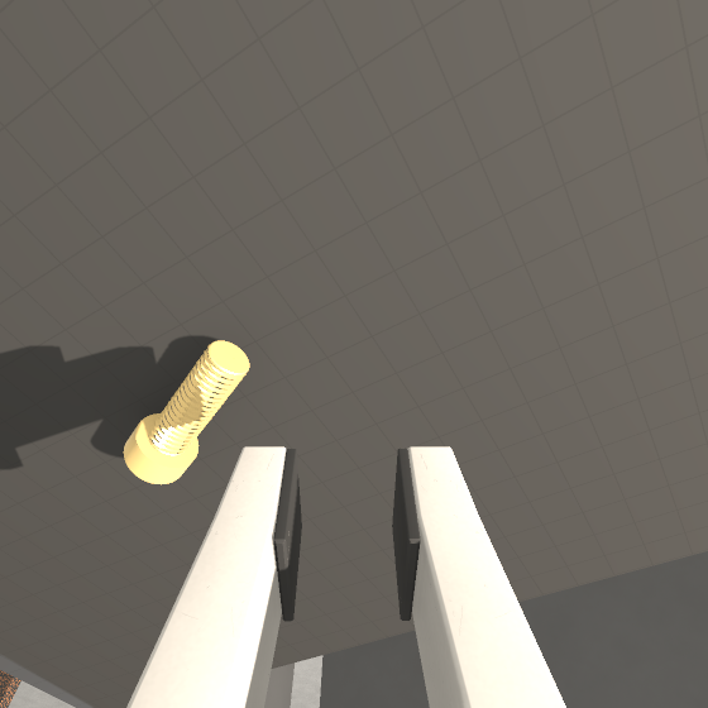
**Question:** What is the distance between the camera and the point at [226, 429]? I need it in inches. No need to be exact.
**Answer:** approximately 8 inches

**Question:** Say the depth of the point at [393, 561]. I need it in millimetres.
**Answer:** approximately 261 millimetres

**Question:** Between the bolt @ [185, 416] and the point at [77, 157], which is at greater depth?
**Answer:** the bolt @ [185, 416]

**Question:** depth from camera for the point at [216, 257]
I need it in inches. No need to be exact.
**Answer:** approximately 7 inches

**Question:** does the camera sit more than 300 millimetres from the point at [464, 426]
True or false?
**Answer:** false

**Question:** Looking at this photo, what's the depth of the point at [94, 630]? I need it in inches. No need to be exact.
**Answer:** approximately 12 inches

